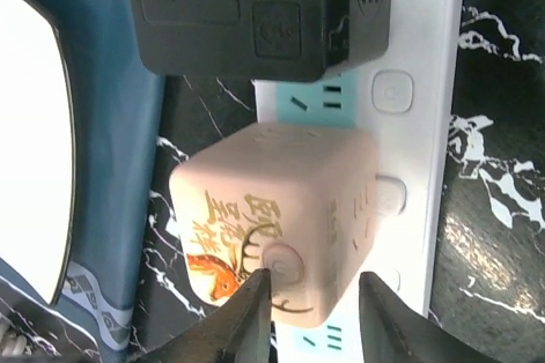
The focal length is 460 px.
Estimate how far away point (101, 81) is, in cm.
25.0
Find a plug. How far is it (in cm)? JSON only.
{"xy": [253, 8], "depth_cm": 11.0}
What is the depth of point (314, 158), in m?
0.148
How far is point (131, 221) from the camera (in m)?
0.285
